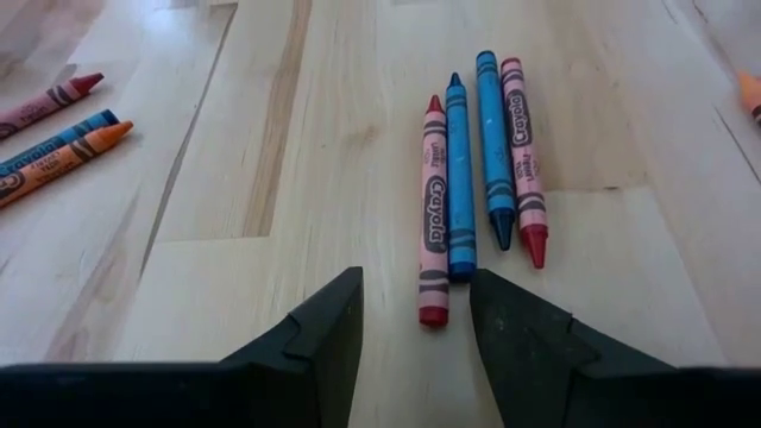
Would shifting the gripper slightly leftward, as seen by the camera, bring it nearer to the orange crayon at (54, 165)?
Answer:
yes
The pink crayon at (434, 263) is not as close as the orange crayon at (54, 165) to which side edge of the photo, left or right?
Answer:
left
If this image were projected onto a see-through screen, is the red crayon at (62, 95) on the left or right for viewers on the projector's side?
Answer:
left
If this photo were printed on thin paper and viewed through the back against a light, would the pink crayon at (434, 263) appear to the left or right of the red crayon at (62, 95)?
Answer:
left
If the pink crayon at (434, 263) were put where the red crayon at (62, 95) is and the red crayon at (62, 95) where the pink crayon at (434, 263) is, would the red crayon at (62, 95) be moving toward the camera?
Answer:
yes
